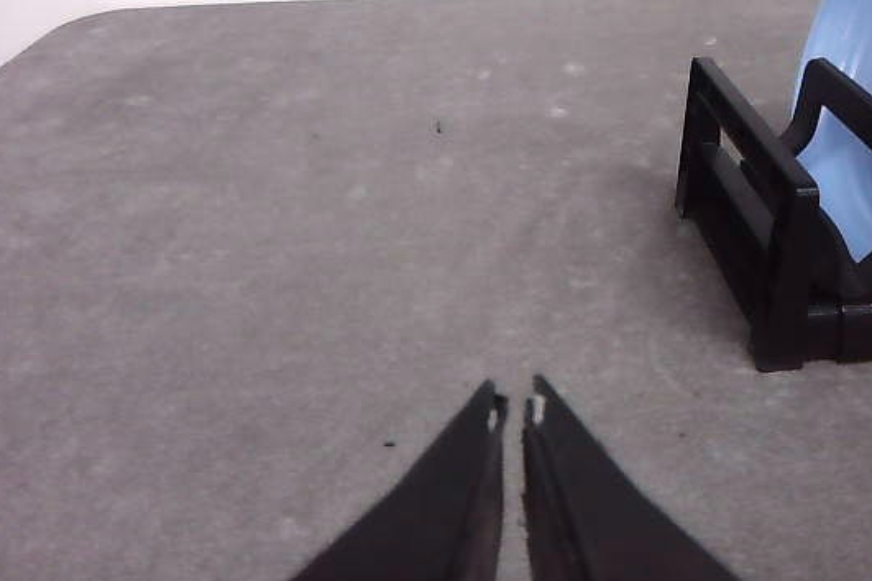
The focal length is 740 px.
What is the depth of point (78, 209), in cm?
39.9
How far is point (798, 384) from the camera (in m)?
0.28
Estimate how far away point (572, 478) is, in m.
0.09
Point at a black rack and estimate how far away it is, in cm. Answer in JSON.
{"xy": [815, 304], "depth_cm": 27.8}
